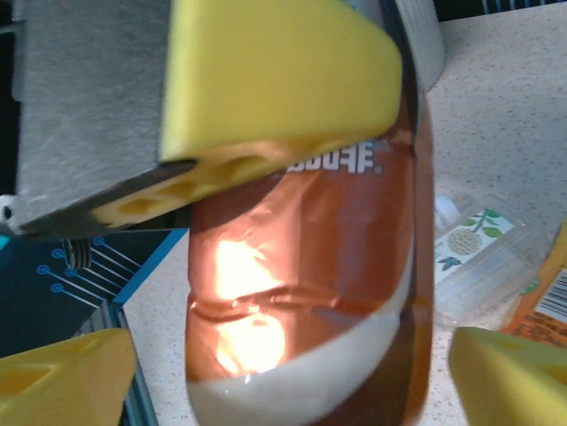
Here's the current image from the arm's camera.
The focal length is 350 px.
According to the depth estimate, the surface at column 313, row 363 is 63 millimeters from the camera.
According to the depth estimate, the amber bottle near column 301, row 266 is 63 millimeters from the camera.
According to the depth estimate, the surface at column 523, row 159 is 329 millimeters from the camera.
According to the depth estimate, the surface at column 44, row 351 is 76 millimeters from the camera.
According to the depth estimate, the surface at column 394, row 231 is 67 millimeters from the camera.
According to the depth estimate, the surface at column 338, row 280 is 63 millimeters from the camera.
